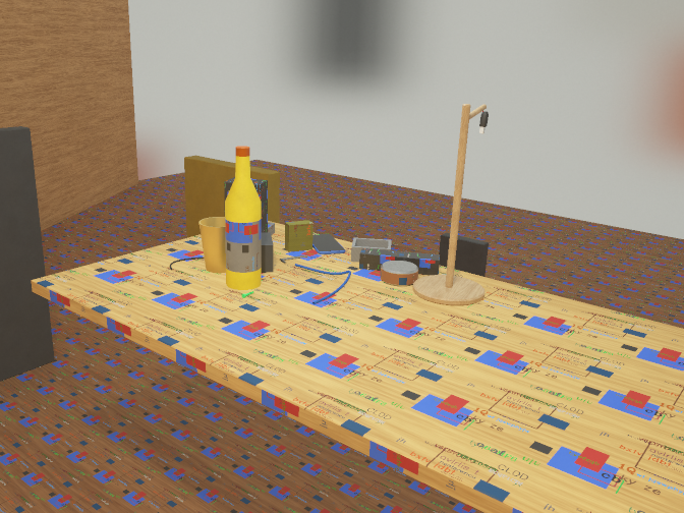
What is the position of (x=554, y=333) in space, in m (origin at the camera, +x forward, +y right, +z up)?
(1.293, 0.401, -0.145)

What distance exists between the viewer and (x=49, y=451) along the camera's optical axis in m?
2.359

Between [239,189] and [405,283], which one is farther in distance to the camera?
[405,283]

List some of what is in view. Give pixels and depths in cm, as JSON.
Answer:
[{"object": "cup", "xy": [214, 243], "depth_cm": 149.5}, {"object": "can", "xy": [399, 273], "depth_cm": 148.1}, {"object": "phone", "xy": [327, 244], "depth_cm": 173.6}]

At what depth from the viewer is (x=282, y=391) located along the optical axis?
1.038 m

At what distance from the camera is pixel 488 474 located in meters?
0.867

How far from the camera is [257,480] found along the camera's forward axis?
2.269m

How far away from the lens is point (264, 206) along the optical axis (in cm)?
170.3

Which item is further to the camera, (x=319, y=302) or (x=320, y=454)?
(x=320, y=454)

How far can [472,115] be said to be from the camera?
138.1cm

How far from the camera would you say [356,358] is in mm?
1155

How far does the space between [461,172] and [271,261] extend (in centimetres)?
47.0

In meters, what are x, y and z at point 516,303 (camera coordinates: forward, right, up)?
(1.427, 0.365, -0.099)

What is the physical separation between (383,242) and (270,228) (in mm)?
319

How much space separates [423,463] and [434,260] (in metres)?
0.733

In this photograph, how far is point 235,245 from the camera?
4.601 feet

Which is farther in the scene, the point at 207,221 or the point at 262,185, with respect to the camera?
the point at 262,185

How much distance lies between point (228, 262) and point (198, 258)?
0.213 meters
